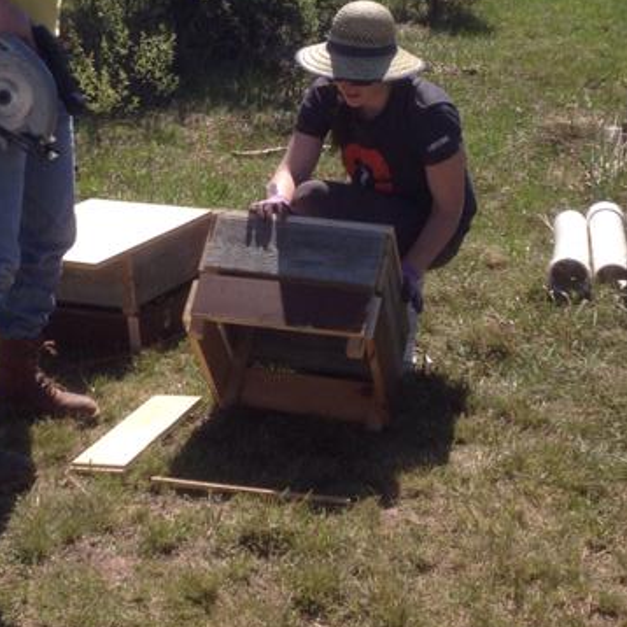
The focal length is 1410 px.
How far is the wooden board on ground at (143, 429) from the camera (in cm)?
433.6
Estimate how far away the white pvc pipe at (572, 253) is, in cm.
557.0
